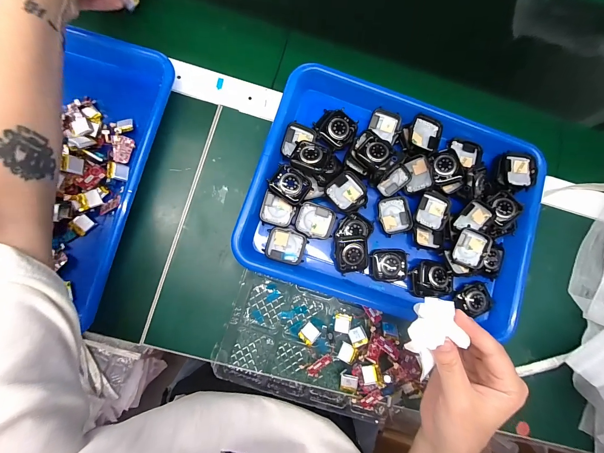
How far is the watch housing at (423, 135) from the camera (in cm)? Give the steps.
Endpoints: (426, 115), (426, 152)
Real span ≈ 4.3 cm
Span in the image = 152 - 115 = 37 px
Focal length ≈ 290 px
Depth = focal length × real span / span in the image = 290 × 4.3 / 37 = 33.7 cm
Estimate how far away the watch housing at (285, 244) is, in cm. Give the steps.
Endpoints: (267, 240), (304, 251)
Real span ≈ 4.3 cm
Span in the image = √((304 - 267)² + (251 - 240)²) = 39 px
Depth = focal length × real span / span in the image = 290 × 4.3 / 39 = 32.0 cm
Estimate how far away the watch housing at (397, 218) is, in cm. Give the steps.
Endpoints: (395, 196), (395, 234)
Real span ≈ 4.4 cm
Span in the image = 234 - 196 = 38 px
Depth = focal length × real span / span in the image = 290 × 4.4 / 38 = 33.6 cm
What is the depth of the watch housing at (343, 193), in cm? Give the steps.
Endpoints: (335, 177), (360, 207)
Real span ≈ 4.4 cm
Span in the image = √((360 - 335)² + (207 - 177)²) = 39 px
Depth = focal length × real span / span in the image = 290 × 4.4 / 39 = 32.7 cm
